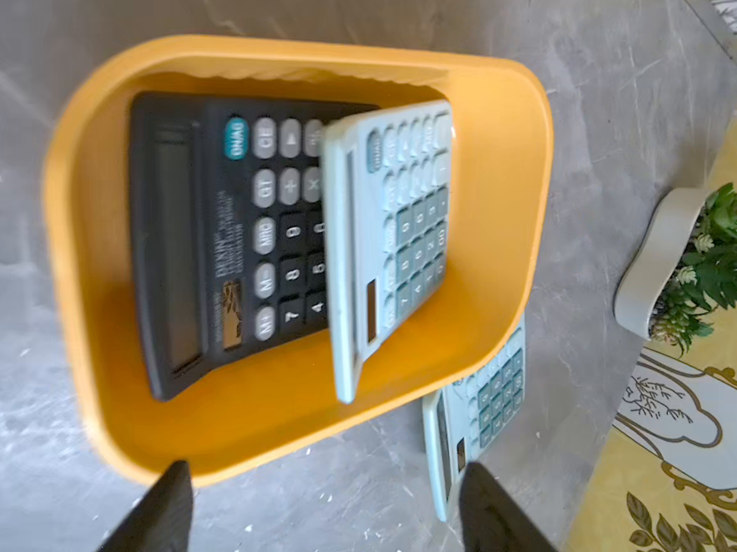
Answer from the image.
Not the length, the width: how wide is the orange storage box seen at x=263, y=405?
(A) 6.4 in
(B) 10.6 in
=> (A)
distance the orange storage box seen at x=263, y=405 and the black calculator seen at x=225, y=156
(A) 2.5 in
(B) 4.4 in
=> (B)
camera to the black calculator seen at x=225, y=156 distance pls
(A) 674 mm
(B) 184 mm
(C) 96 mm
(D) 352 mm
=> (B)
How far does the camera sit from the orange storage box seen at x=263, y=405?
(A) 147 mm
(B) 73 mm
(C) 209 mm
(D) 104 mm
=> (C)
